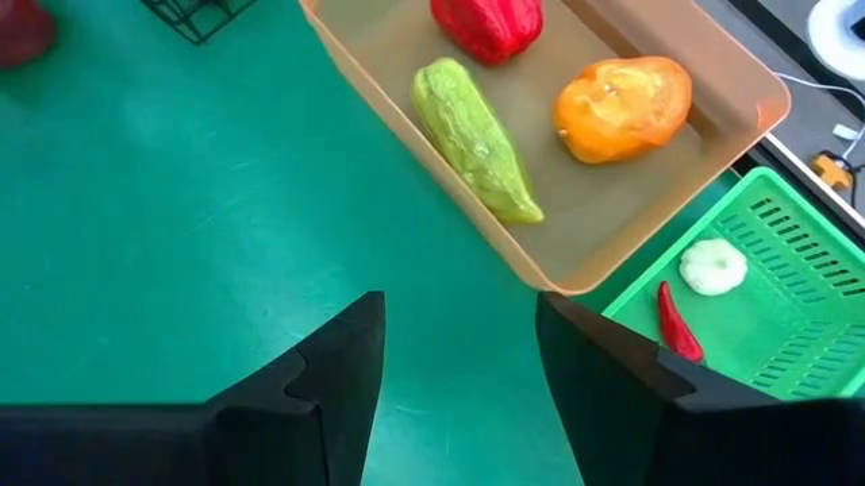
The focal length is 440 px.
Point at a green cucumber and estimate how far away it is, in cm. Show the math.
Location: (472, 135)
Edges: (426, 66), (521, 223)
Size in the image = sqrt((521 - 426)**2 + (223 - 66)**2) = 184 px
Real size ~ 11.7 cm
Distance from the camera = focal length * real size / size in the image = 440 * 11.7 / 184 = 28.0 cm
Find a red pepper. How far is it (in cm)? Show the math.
Location: (489, 24)
Edges: (445, 33), (539, 33)
Size in the image = 539 - 445 = 94 px
Real size ~ 6.6 cm
Distance from the camera = focal length * real size / size in the image = 440 * 6.6 / 94 = 30.9 cm
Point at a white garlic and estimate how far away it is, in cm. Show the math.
Location: (711, 265)
Edges: (691, 288), (733, 246)
Size in the image = sqrt((733 - 691)**2 + (288 - 246)**2) = 59 px
Real size ~ 3.6 cm
Distance from the camera = focal length * real size / size in the image = 440 * 3.6 / 59 = 26.8 cm
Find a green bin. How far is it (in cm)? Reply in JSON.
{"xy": [798, 311], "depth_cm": 28.4}
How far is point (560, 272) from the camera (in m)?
0.29
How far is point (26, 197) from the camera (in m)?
0.31
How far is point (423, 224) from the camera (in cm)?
30.2
